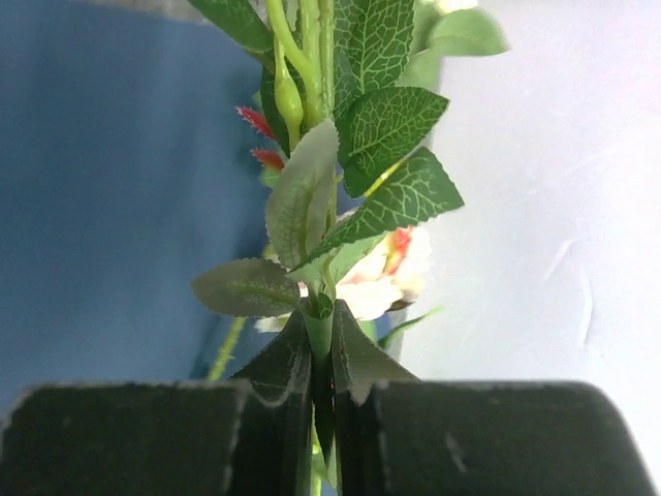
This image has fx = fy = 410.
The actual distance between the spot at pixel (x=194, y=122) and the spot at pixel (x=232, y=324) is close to 10.2 cm.
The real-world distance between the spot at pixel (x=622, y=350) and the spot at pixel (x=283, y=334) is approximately 39.9 cm.
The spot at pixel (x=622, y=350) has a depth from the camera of 37.3 cm.
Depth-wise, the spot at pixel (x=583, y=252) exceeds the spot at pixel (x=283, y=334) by 28.7 cm.
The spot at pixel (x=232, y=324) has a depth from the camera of 21.2 cm.
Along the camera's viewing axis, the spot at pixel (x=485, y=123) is 44.3 cm out.
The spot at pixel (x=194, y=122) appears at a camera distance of 17.8 cm.
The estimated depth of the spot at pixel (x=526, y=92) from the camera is 42.4 cm.
